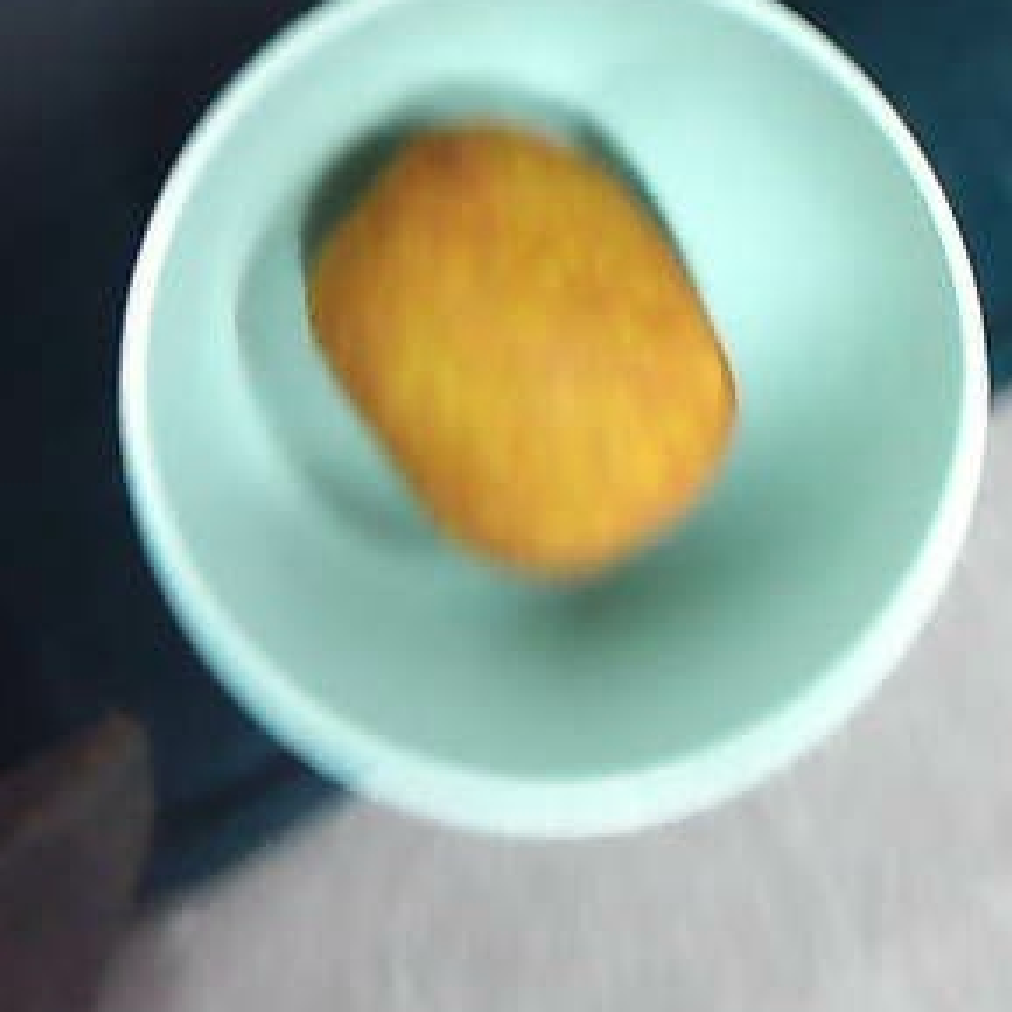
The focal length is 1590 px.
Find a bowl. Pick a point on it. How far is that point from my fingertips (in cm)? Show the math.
Where the fingertips would meet: pixel (753, 754), depth ≈ 12.3 cm
Bowl: pixel (891, 548), depth ≈ 24.2 cm
Ahead = object depth - fingertip depth = 24.2 - 12.3 = 11.9 cm
Right of the fingertips ≈ 2.2 cm
Down from the fingertips ≈ -0.3 cm
Straight-line distance = √(ahead² + right² + down²) = √(11.9² + 2.2² + (-0.3)²) = 12.1 cm
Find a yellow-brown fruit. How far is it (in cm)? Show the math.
Pixel: (523, 348)
Edges: (392, 150), (657, 533)
Apparent size = √((657 - 392)² + (533 - 150)²) = 466 px
Real size ≈ 7.2 cm
Distance from the camera = focal length · real size / apparent size = 1590 · 7.2 / 466 = 24.6 cm
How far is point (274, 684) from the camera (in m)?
0.220
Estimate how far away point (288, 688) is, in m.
0.221
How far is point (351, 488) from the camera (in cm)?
26.4
